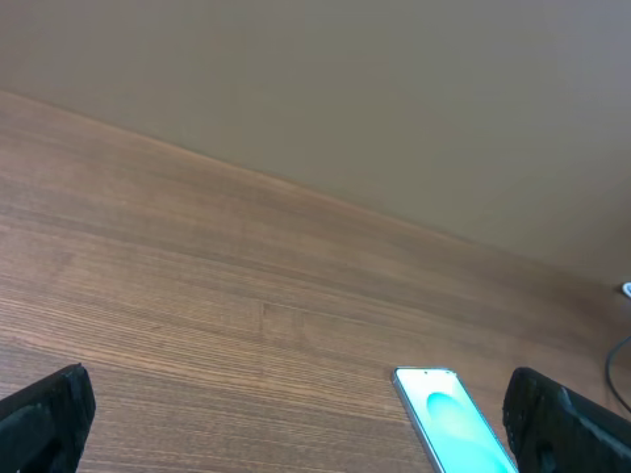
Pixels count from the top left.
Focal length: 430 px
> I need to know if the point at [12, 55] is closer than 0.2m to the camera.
No.
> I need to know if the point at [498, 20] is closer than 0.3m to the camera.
No.
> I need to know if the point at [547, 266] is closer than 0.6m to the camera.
No.
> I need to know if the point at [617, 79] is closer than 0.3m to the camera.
No.
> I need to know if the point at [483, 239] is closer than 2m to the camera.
Yes.
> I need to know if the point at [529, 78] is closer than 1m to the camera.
Yes.
